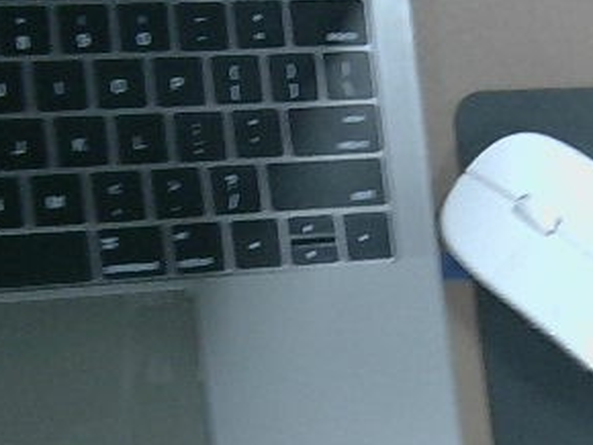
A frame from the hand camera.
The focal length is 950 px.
Input: Does the spot at pixel [463, 109] lie beyond 0.47 metres of the camera? Return a boolean.
Output: False
Input: How far off is the spot at pixel [150, 325] from the spot at pixel [277, 427]? (Unit: m) Just the number.
Output: 0.055
Input: how far away is the spot at pixel [277, 427] from the camera in this shot
(Unit: m) Just the number.
Output: 0.317
Input: distance from the spot at pixel [285, 221] to the spot at pixel [538, 217]? (Unit: m) Just the number.
Output: 0.086
Input: I want to know how far the spot at pixel [150, 325] is from the camera. (Unit: m) Just the number.
Output: 0.316
Input: Camera distance of the spot at pixel [549, 43]? (Unit: m) Just the number.
Output: 0.349
